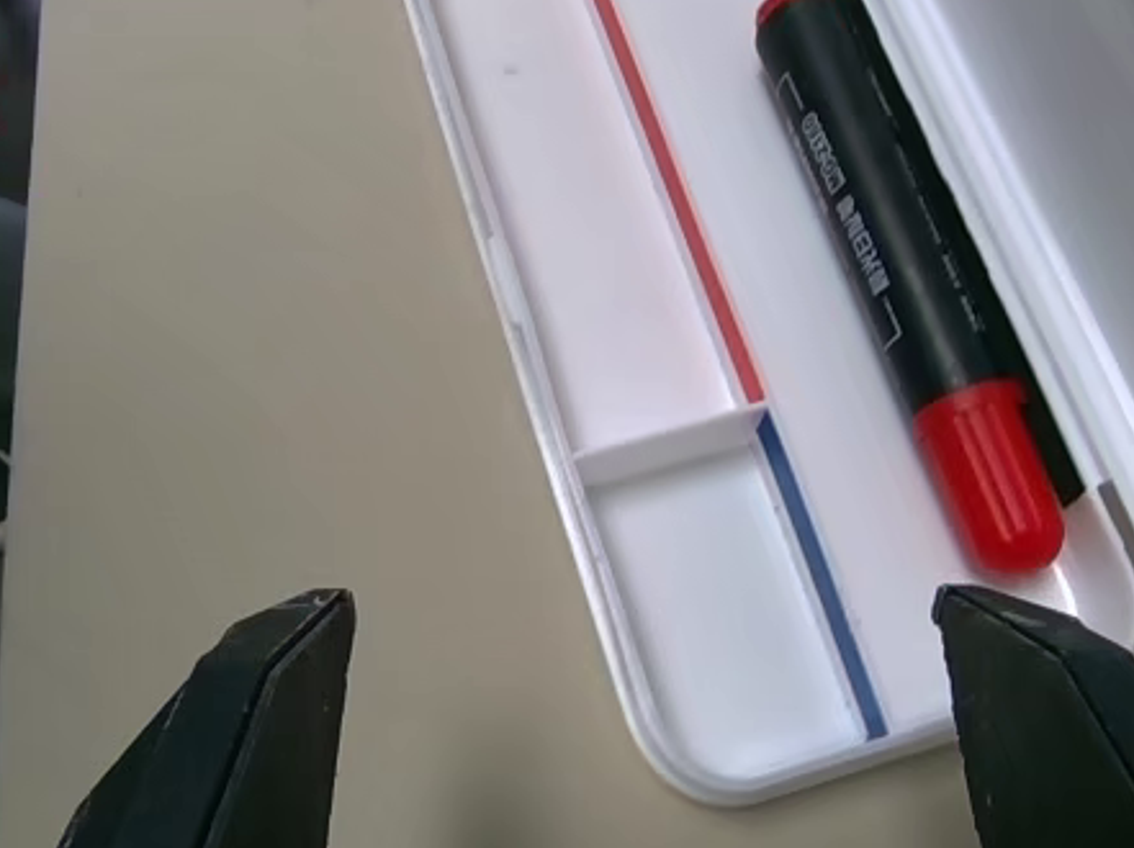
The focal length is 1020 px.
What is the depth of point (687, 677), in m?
0.173
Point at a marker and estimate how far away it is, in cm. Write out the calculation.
Pixel: (906, 273)
Opposite edges: (860, 299), (959, 257)
Size in pixels = √((959 - 860)² + (299 - 257)²) = 108 px
True size ≈ 1.9 cm
Distance = focal length · true size / size in pixels = 1020 · 1.9 / 108 = 17.9 cm
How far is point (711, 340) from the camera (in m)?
0.191
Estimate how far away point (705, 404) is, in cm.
18.8
